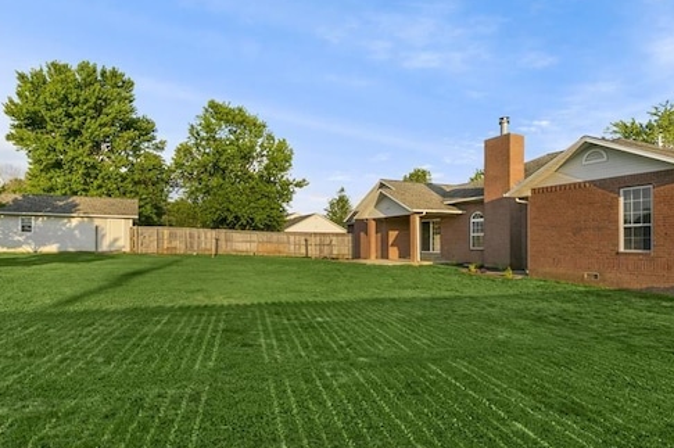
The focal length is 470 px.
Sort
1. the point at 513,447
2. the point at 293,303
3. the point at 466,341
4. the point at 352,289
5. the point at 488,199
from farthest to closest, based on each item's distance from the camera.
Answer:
the point at 488,199
the point at 352,289
the point at 293,303
the point at 466,341
the point at 513,447

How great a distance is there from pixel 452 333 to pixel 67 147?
38299mm

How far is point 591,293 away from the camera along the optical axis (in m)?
11.7

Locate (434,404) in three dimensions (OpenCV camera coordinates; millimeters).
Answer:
(788, 1464, 3809)

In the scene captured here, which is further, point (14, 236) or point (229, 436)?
point (14, 236)

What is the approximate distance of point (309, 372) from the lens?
4.60m

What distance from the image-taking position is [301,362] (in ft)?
16.2

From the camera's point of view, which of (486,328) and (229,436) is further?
(486,328)

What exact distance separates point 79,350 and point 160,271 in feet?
39.0

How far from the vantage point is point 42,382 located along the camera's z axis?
13.2ft

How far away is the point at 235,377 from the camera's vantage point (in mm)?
4349

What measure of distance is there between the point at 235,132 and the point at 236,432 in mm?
40548

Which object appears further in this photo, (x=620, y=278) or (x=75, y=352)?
(x=620, y=278)

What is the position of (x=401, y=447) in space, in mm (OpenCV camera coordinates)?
(412, 1439, 3002)

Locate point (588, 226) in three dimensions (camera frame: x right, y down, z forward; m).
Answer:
(6.86, 0.10, 13.30)

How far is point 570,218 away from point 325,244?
68.9ft

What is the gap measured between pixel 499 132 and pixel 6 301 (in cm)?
1703

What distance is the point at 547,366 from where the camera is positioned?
5.05 metres

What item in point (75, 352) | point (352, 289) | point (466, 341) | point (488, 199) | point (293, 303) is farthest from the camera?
point (488, 199)

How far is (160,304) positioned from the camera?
8.76m

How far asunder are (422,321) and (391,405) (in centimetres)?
397

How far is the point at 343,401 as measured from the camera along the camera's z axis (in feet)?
12.5

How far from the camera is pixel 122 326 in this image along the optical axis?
655cm
